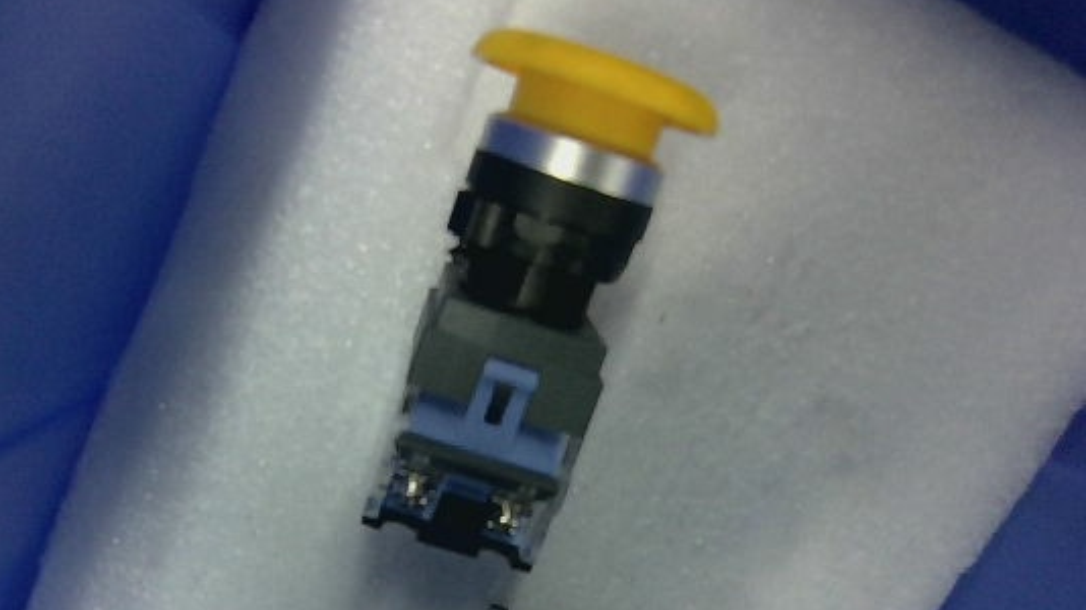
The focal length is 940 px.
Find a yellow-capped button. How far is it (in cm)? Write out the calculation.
Pixel: (578, 90)
Edge pixels: (486, 61), (709, 134)
Span in pixels = sqrt((709 - 486)**2 + (134 - 61)**2) = 235 px
Physical span ~ 3.4 cm
Distance = focal length * physical span / span in pixels = 940 * 3.4 / 235 = 13.6 cm
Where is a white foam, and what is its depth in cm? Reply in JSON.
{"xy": [838, 322], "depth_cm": 17.8}
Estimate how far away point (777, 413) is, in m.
0.182
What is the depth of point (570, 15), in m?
0.166
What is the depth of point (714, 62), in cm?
16.8
